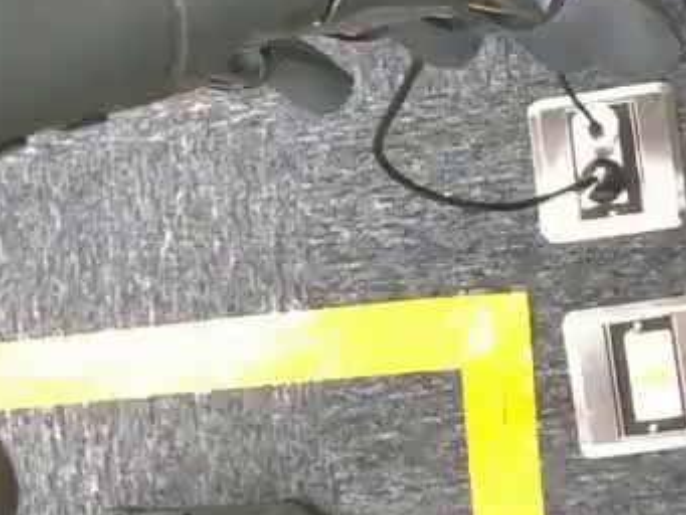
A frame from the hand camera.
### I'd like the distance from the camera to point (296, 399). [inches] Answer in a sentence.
In this image, the depth of point (296, 399) is roughly 29.9 inches.

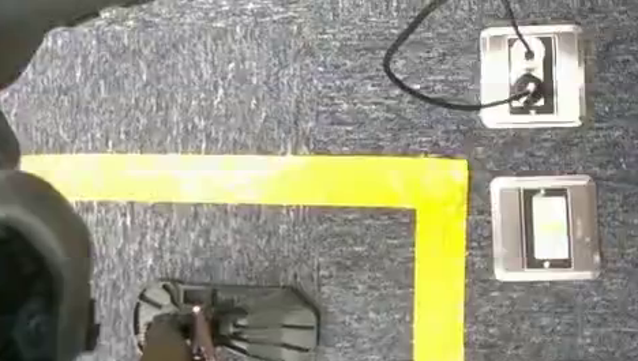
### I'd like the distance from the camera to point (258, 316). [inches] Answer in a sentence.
In this image, the depth of point (258, 316) is roughly 29.7 inches.

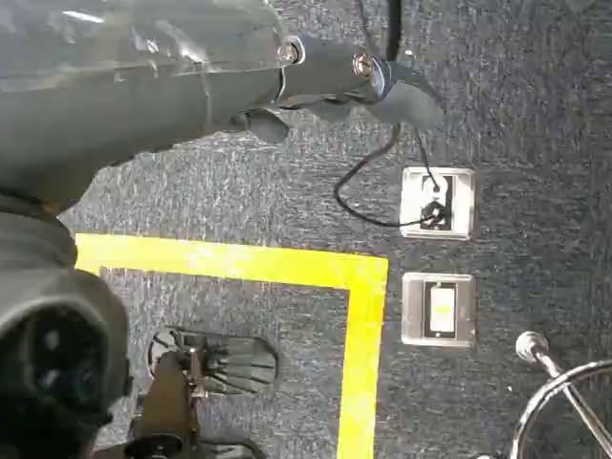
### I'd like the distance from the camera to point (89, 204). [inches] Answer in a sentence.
In this image, the depth of point (89, 204) is roughly 32.7 inches.

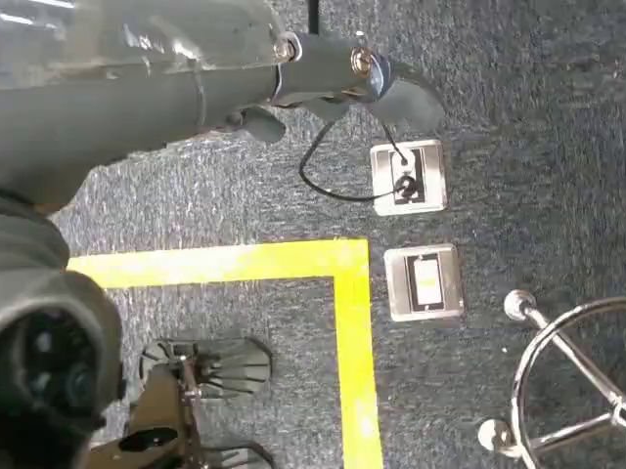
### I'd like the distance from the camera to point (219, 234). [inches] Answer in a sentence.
In this image, the depth of point (219, 234) is roughly 30.1 inches.

